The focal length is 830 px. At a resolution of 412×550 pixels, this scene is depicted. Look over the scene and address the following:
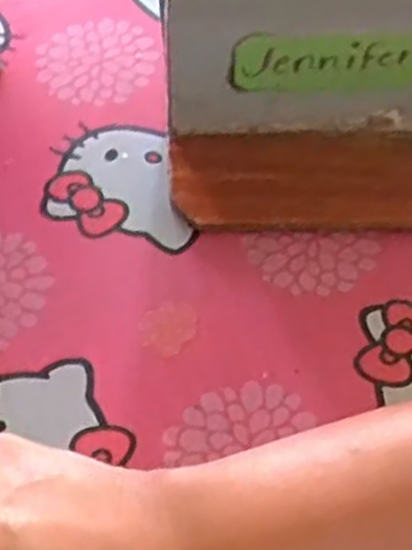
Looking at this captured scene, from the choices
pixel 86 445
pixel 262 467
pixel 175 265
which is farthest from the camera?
pixel 175 265

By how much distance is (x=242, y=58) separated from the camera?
0.387 metres

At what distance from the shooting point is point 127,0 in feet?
1.594

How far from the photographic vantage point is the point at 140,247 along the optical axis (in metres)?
0.405

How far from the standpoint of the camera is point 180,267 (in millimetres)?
400

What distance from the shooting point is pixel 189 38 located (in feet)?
1.233

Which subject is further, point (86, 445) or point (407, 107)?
point (407, 107)

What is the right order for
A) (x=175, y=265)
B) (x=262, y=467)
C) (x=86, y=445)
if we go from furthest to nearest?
1. (x=175, y=265)
2. (x=86, y=445)
3. (x=262, y=467)

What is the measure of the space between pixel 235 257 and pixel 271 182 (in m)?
0.046

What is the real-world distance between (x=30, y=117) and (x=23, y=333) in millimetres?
126

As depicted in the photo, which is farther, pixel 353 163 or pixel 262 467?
pixel 353 163

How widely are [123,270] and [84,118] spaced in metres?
0.095

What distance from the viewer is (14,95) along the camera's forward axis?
1.466 feet

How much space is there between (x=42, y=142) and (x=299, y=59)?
0.140m

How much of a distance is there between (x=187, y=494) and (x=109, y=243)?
161 mm

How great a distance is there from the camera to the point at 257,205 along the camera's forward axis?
0.413m

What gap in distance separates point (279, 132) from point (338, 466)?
0.678ft

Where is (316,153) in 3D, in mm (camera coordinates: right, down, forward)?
(57, -63, 432)

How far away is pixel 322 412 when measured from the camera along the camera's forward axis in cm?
36.7

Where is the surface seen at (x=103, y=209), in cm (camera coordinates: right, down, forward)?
(-5.1, -3.3, 41.3)

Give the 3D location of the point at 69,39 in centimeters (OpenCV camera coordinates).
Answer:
(-7.7, -13.4, 46.8)

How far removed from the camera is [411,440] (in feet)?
0.921

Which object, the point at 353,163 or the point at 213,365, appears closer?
the point at 213,365
